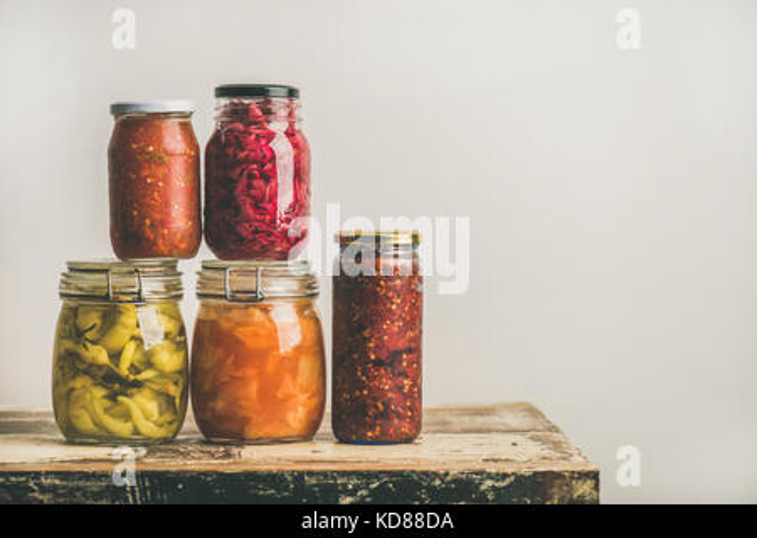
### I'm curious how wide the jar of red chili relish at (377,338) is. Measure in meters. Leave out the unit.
0.070

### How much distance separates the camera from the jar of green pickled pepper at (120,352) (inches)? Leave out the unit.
48.5

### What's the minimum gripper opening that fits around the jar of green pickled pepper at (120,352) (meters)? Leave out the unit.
0.106

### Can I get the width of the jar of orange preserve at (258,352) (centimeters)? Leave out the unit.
10.6

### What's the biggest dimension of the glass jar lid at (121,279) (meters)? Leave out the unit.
0.097

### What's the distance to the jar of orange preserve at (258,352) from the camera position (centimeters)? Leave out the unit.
123.7

